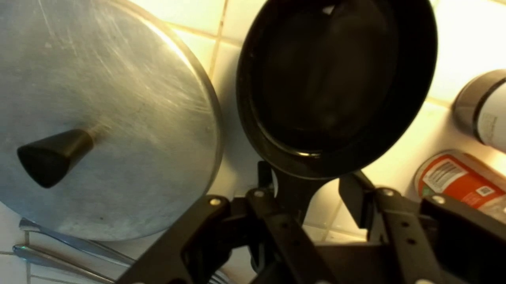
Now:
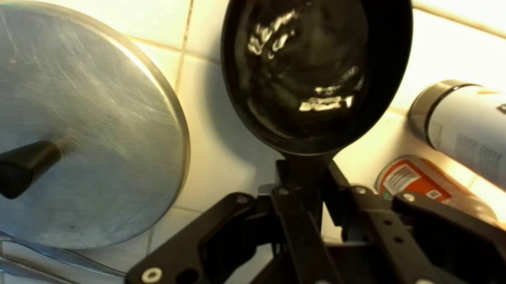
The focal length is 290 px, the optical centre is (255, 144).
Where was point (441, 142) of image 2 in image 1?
[494, 135]
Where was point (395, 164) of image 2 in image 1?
[436, 159]
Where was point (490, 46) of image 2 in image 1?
out of view
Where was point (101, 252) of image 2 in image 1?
[128, 244]
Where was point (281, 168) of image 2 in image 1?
on the gripper
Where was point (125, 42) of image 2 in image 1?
[161, 26]
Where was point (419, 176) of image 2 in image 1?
[465, 172]
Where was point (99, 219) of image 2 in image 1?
[129, 211]
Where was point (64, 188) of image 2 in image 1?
[95, 178]
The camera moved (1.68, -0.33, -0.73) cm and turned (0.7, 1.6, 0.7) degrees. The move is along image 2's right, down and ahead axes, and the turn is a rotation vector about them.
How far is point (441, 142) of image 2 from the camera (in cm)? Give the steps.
Same point in image 1: (494, 135)
Lens distortion: small
With the camera's turn undone = (494, 135) rotated by (-0.7, -1.6, -0.7) degrees = (481, 136)
Parallax in x = 481 - 441 = 40 px
Pixels from centre = 481 - 255 = 226 px
Depth = (focal length · move right - pixels from centre · move ahead) / parallax = (290 · 1.68 - 226 · (-0.73)) / 40 = (487.2 - (-164.98)) / 40 = 652.18 / 40 = 16.3 cm
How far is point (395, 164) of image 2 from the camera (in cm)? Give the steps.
Same point in image 1: (436, 159)
Lens distortion: small
With the camera's turn undone = (436, 159) rotated by (-0.7, -1.6, -0.7) degrees = (425, 160)
Parallax in x = 425 - 395 = 30 px
Pixels from centre = 425 - 255 = 170 px
Depth = (focal length · move right - pixels from centre · move ahead) / parallax = (290 · 1.68 - 170 · (-0.73)) / 30 = (487.2 - (-124.1)) / 30 = 611.3 / 30 = 20.4 cm
